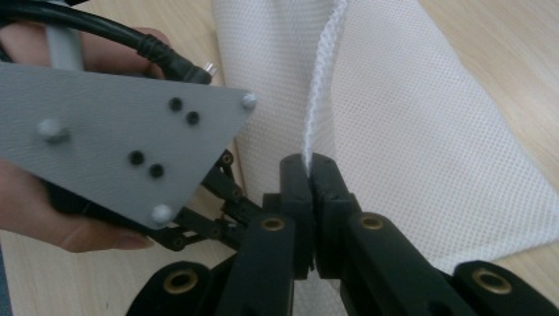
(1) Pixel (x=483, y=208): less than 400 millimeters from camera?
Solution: Yep.
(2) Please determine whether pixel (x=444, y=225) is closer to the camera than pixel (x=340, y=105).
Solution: Yep.
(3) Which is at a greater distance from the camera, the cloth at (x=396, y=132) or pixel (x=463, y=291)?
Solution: My answer is the cloth at (x=396, y=132).
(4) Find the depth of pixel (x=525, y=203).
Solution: Estimated at 223 millimeters.
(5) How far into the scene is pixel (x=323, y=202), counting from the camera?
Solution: Close to 97 millimeters.
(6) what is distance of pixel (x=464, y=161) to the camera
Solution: That's 238 millimeters.
